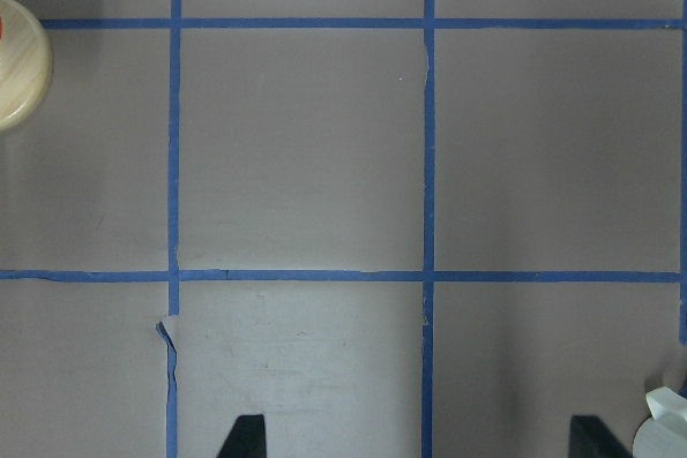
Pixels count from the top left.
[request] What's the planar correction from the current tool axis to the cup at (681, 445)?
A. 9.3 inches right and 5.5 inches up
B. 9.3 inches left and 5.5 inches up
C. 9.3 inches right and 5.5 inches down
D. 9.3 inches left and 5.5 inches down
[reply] C
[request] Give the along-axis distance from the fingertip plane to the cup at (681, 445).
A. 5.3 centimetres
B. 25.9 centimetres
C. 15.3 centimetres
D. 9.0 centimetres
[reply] B
